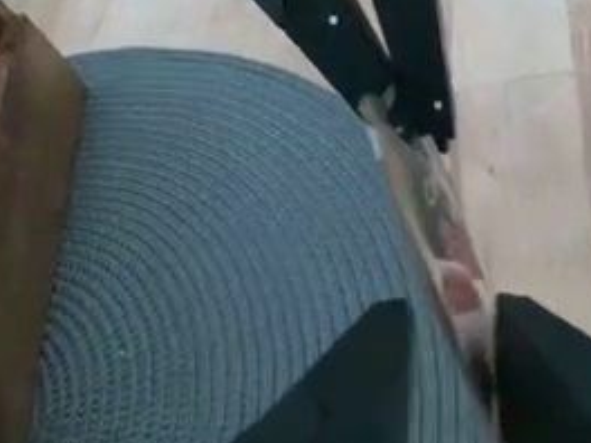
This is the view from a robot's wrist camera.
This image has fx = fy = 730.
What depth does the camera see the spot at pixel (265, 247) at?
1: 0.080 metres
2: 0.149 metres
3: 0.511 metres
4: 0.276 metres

4

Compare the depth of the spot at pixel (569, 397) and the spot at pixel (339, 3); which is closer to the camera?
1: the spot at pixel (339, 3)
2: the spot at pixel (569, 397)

2

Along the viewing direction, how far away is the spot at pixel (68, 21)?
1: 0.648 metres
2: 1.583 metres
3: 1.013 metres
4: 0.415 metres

4

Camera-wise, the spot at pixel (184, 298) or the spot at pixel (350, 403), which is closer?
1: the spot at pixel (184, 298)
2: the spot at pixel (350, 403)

2

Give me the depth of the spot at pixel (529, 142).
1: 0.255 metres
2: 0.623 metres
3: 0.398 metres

1

